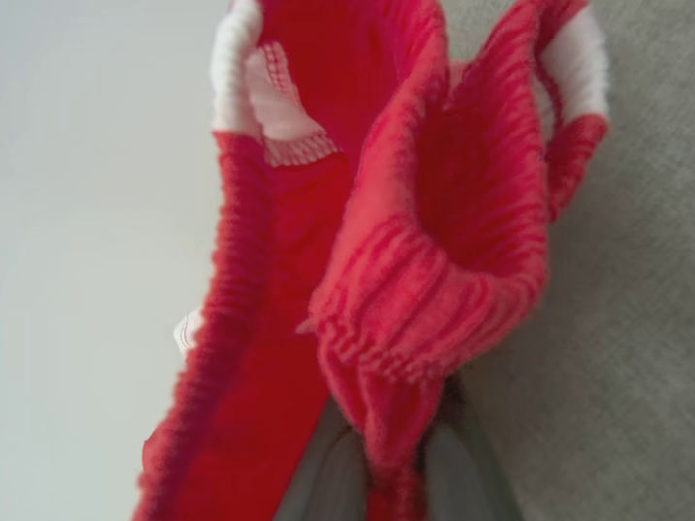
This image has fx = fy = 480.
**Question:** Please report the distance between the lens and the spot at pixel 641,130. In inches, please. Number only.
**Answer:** 3.7

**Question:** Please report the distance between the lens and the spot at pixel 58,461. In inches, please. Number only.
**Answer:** 25.3

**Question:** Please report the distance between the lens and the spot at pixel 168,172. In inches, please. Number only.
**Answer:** 18.2

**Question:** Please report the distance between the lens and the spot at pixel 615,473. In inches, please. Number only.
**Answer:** 3.3

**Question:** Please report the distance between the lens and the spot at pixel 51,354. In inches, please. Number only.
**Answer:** 21.5

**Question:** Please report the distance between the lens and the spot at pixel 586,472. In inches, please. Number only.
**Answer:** 3.5

